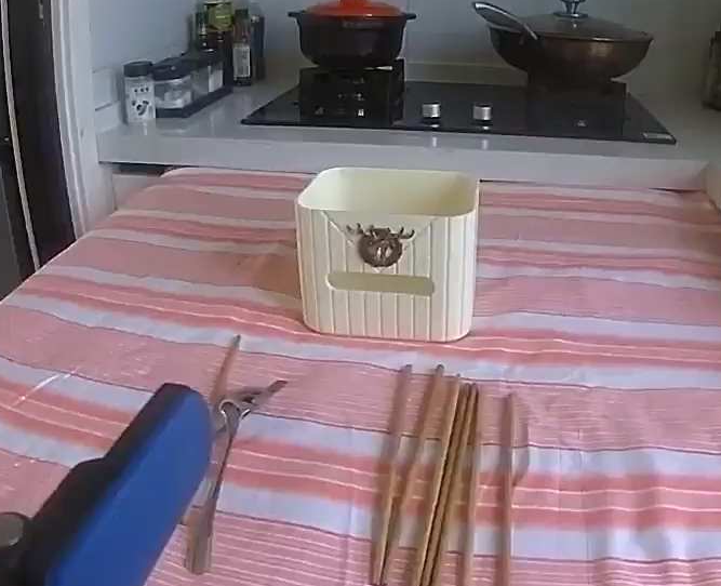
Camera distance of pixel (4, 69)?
about 1.019 meters

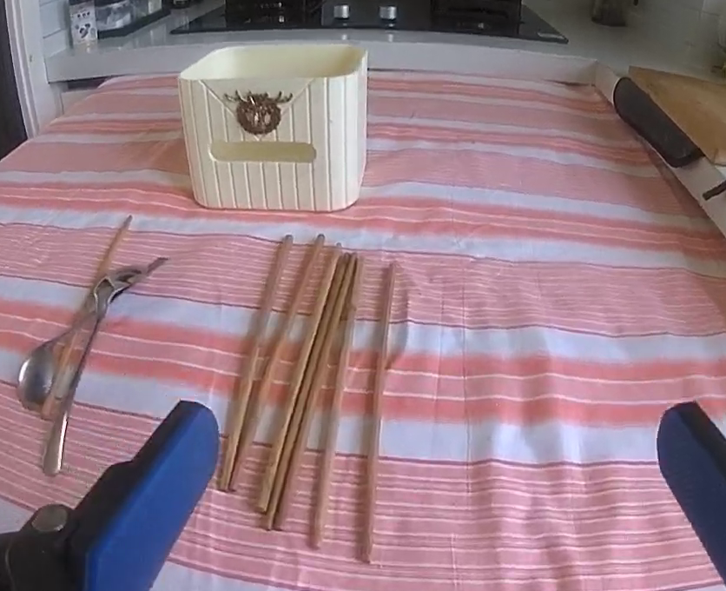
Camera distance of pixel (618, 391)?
about 0.308 meters

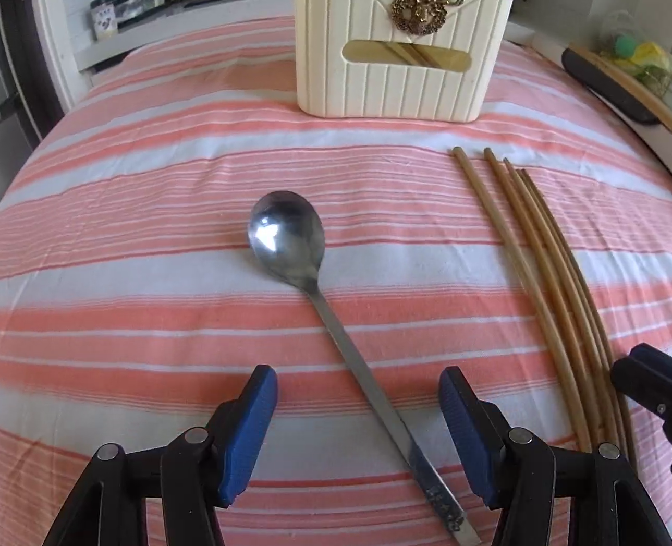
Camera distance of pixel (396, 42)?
about 0.184 meters

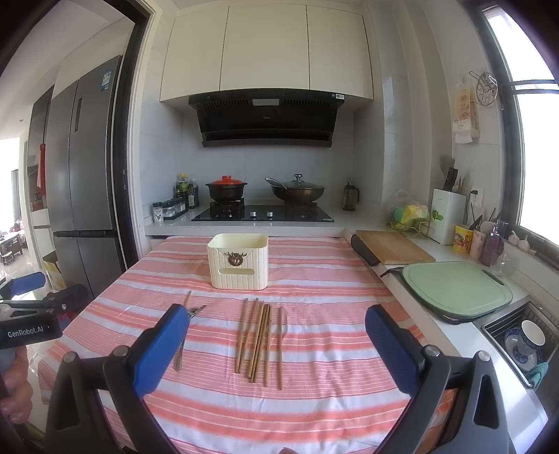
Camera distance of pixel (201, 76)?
about 0.915 meters

